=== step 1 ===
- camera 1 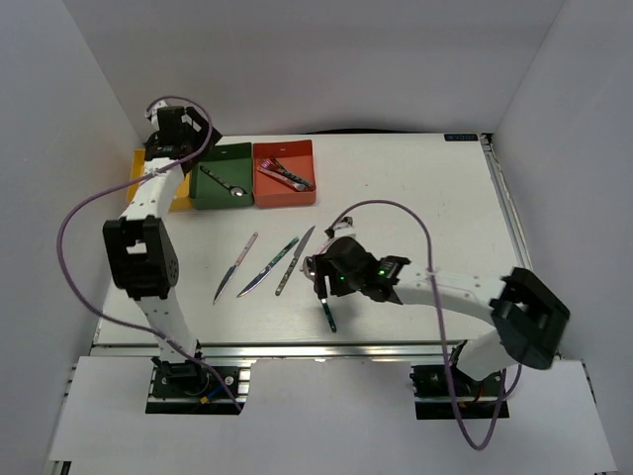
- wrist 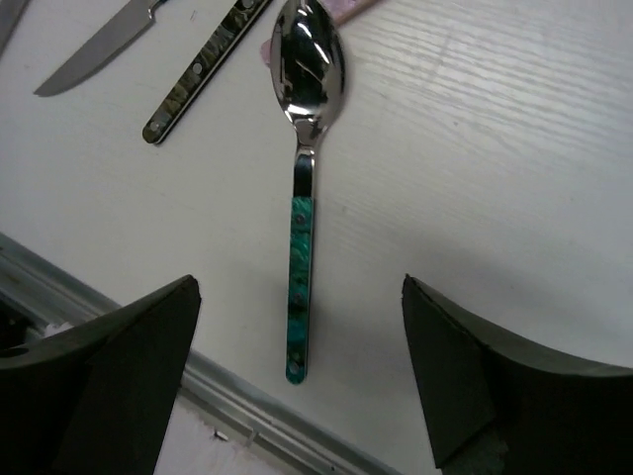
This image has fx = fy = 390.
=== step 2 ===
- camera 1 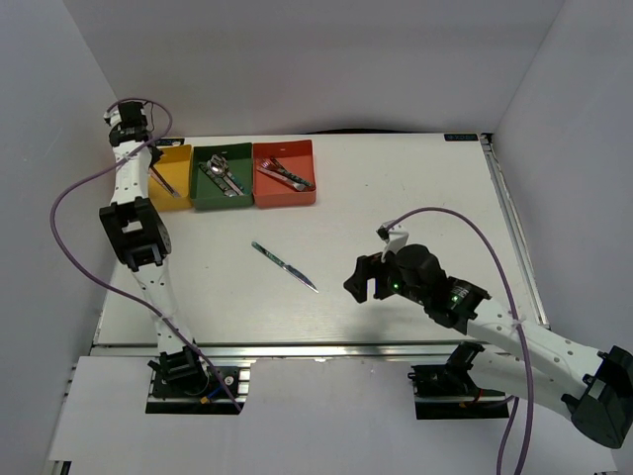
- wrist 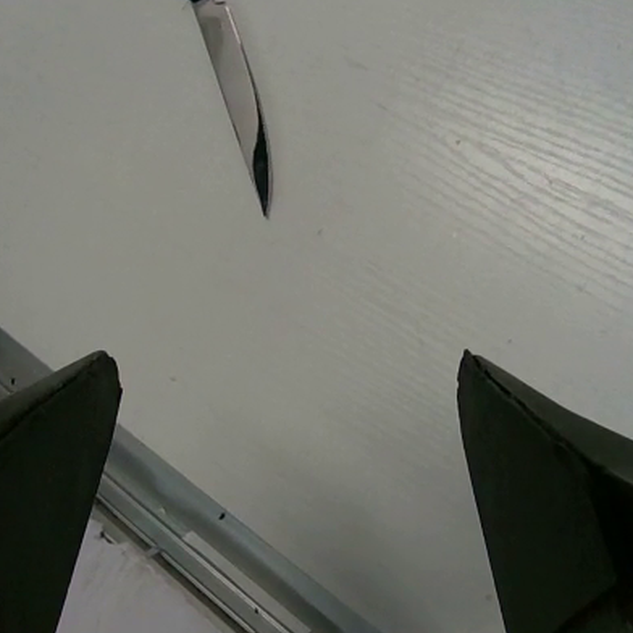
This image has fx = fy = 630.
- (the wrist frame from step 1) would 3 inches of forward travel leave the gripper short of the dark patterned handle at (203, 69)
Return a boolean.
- true
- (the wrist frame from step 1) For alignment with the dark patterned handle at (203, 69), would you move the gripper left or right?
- Measured against the claw, the dark patterned handle at (203, 69) lies left.
